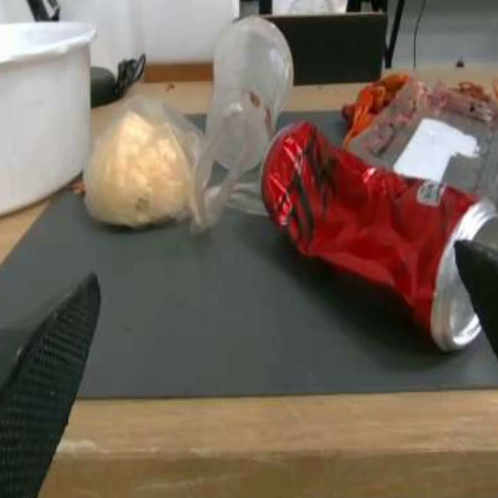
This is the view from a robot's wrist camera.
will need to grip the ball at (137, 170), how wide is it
Close to 7.8 cm.
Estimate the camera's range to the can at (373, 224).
Its depth is about 23.0 cm.
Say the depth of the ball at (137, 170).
It's roughly 30.0 cm from the lens.
